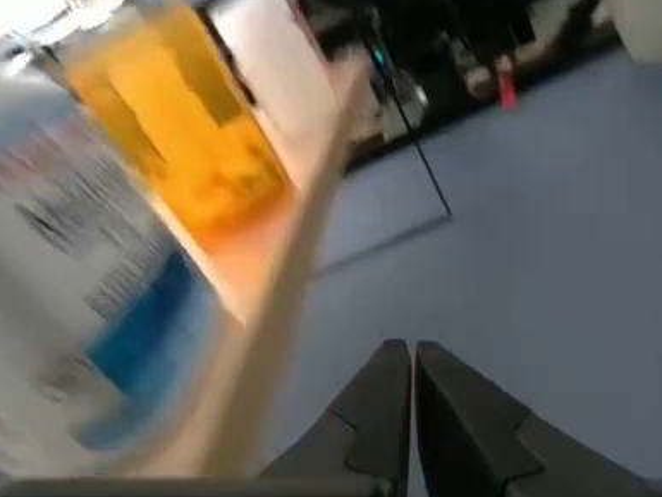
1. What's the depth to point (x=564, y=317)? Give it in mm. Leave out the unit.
287
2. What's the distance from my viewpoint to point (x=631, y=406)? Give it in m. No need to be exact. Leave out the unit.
0.22
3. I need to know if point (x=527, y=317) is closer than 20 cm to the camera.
no
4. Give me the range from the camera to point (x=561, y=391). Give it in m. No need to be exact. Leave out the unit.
0.25
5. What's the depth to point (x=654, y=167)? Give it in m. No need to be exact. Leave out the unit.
0.36
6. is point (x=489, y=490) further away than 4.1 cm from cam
yes
